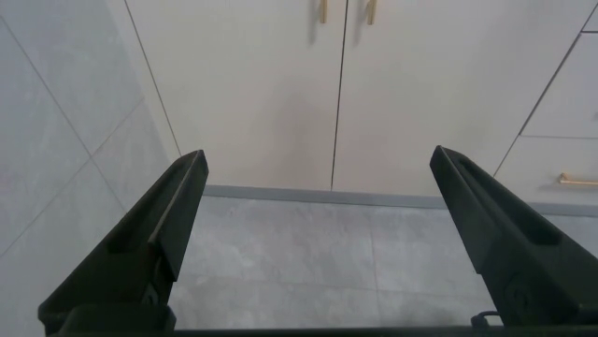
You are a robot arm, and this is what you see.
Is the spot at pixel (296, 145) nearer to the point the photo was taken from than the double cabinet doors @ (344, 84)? Nope.
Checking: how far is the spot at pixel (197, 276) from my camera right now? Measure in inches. It's about 32.7 inches away.
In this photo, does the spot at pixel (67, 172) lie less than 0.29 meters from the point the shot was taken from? Nope.
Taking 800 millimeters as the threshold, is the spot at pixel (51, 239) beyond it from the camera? Nope.
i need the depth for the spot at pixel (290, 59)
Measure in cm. Close to 61.6 centimeters.
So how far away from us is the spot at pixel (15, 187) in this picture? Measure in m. Roughly 0.402 meters.
